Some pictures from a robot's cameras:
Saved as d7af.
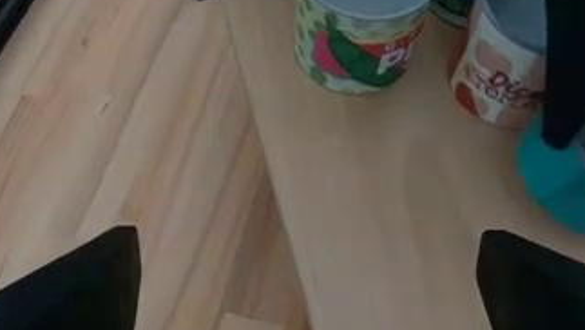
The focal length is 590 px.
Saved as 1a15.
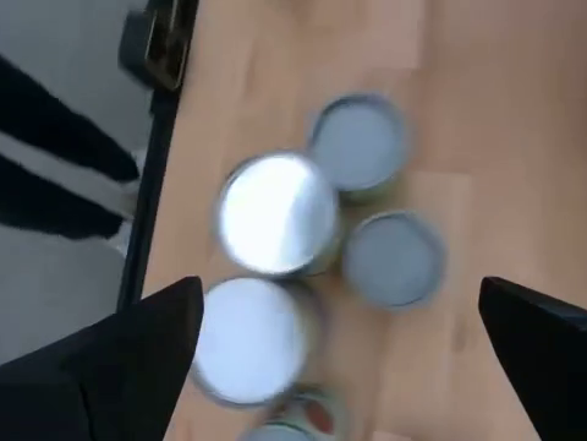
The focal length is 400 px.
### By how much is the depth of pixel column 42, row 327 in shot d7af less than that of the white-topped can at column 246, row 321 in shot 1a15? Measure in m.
0.14 m.

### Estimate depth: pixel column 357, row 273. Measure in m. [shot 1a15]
0.26 m.

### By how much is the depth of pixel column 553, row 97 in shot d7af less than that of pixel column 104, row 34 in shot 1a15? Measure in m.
1.12 m.

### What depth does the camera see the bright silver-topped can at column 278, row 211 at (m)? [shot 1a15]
0.22 m.

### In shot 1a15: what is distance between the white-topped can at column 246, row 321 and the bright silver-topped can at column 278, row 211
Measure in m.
0.06 m.

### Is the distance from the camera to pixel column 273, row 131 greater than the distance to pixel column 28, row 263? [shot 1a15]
Nope.

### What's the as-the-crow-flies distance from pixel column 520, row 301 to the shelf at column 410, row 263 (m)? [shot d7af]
0.17 m.

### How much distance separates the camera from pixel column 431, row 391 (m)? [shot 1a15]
0.27 m.

